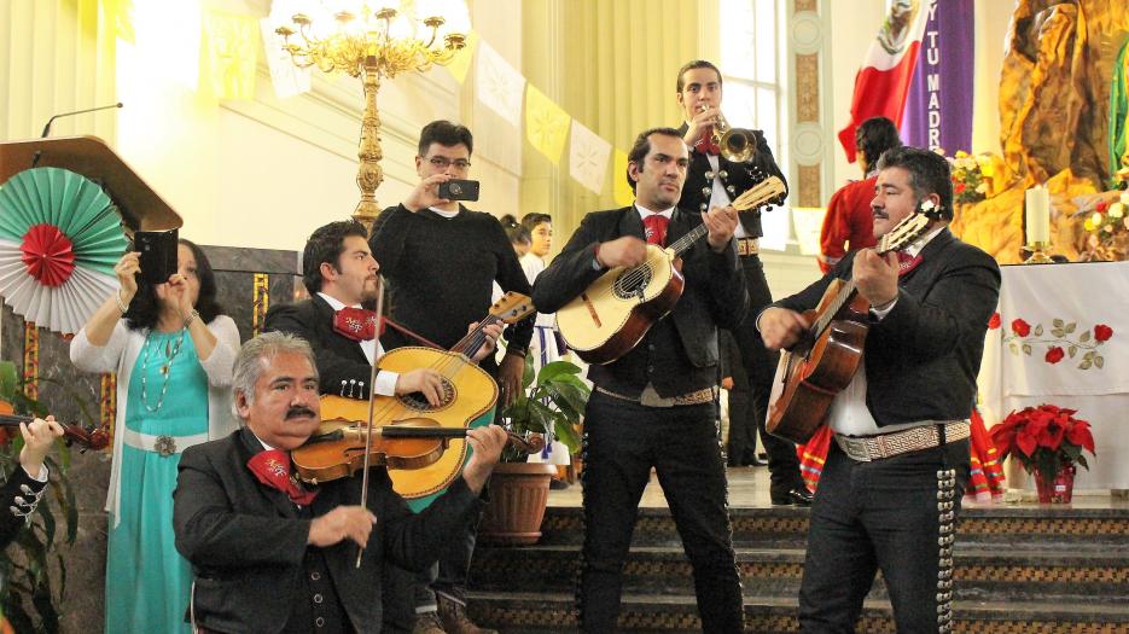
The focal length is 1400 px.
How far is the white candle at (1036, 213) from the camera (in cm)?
718.8
